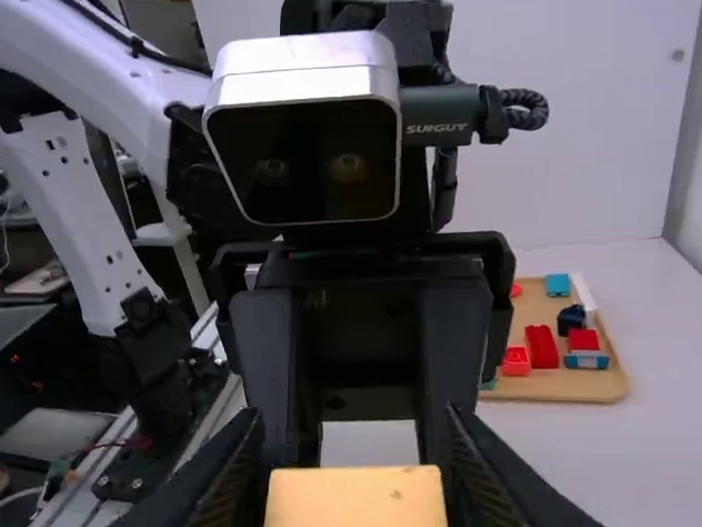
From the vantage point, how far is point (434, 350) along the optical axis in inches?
4.55

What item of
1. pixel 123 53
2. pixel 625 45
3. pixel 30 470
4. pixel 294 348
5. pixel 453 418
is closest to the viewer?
pixel 453 418

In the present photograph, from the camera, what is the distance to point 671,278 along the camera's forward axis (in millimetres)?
675

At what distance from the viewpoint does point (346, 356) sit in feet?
0.48

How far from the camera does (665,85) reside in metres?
0.68

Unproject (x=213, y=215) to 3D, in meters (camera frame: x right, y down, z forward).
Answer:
(-0.073, -0.026, 0.232)

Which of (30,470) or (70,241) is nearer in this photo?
(70,241)

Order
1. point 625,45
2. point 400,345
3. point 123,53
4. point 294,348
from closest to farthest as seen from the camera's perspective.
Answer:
point 294,348 < point 400,345 < point 123,53 < point 625,45

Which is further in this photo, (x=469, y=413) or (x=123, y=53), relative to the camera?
(x=123, y=53)

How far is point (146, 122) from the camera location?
9.59 inches

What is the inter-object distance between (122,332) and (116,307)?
2.5 centimetres

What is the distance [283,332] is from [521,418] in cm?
44.7

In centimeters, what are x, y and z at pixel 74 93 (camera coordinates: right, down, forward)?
(-17.0, -10.4, 26.8)

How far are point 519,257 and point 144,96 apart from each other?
0.71 metres

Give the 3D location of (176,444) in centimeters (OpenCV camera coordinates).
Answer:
(-19.2, 19.8, 47.2)

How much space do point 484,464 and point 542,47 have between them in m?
0.78

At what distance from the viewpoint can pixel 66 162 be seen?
362mm

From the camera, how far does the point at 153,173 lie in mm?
251

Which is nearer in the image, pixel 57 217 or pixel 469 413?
pixel 469 413

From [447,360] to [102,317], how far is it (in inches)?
14.76

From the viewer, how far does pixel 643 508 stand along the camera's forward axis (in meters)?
0.38

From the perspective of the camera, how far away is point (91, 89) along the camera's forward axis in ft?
0.85

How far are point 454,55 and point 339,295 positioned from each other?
70.2cm
